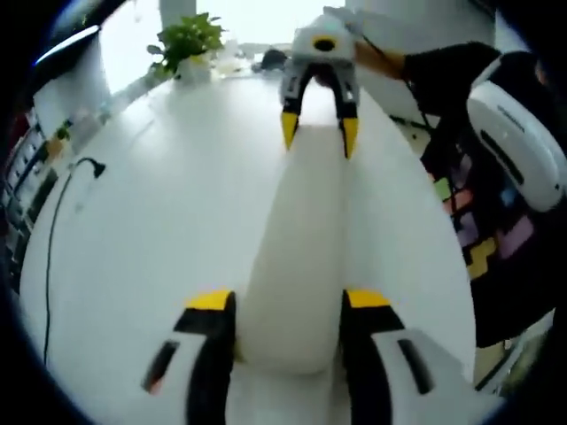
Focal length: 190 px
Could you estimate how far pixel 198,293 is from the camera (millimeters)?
~122 mm
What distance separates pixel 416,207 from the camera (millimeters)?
~172 mm
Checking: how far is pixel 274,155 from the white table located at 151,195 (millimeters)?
~168 mm
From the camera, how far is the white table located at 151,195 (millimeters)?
~188 mm
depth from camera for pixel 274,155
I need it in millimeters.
~223 mm
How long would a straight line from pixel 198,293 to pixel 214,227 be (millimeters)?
~62 mm
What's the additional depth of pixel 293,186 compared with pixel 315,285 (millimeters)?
~51 mm
